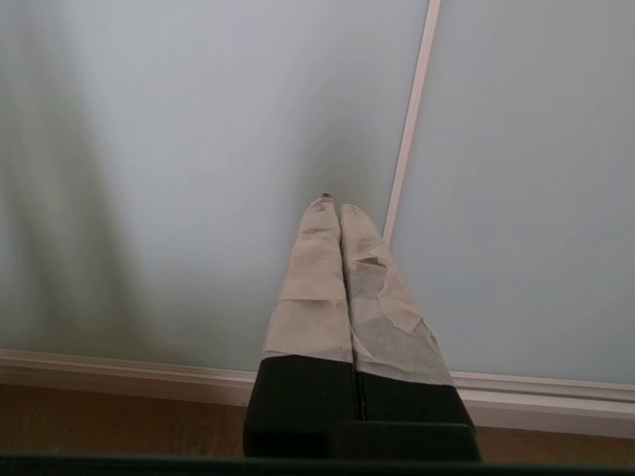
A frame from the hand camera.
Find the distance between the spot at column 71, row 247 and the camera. Somewhere near 0.617m.
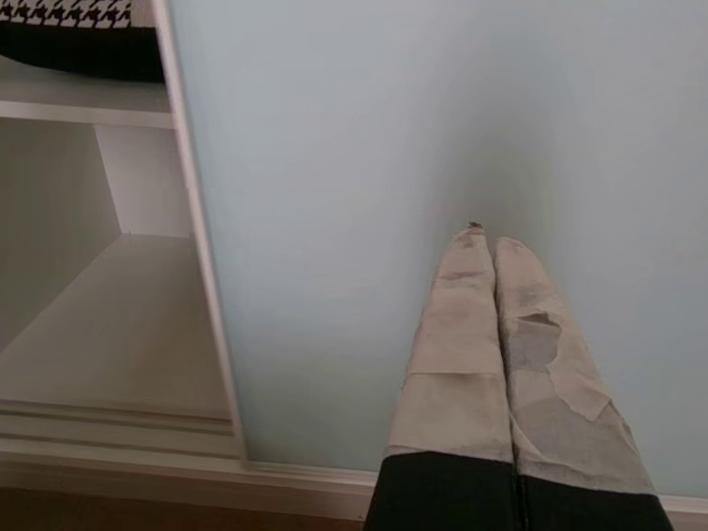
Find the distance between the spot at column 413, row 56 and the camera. Somewhere near 0.478m.
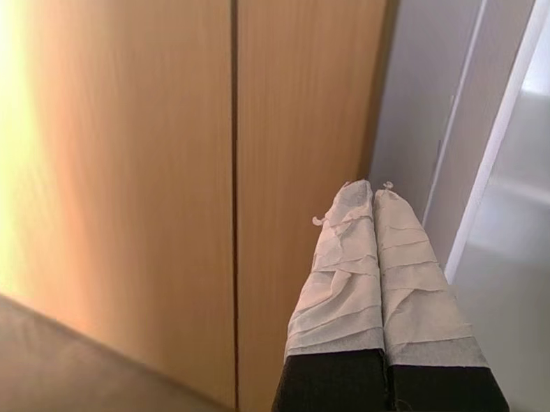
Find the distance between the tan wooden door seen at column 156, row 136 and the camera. Somewhere near 0.536m.
